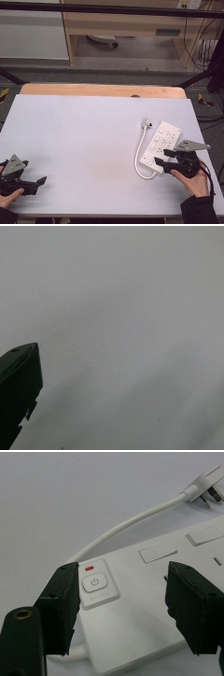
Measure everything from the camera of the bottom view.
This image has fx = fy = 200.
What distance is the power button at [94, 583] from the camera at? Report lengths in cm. about 15.3 cm
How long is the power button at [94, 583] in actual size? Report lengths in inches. about 0.7 in
